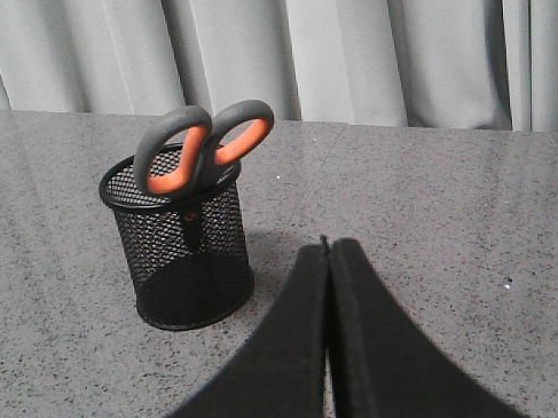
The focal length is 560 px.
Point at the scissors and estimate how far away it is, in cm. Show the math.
Position in the image: (205, 159)
Edges: (144, 193), (239, 102)
Size in the image = √((239 − 144)² + (193 − 102)²) = 132 px
True size ≈ 7.4 cm
Depth = focal length × true size ÷ size in the image = 560 × 7.4 ÷ 132 = 31.4 cm
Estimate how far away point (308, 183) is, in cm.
53.4
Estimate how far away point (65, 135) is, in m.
0.687
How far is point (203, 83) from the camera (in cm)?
72.7
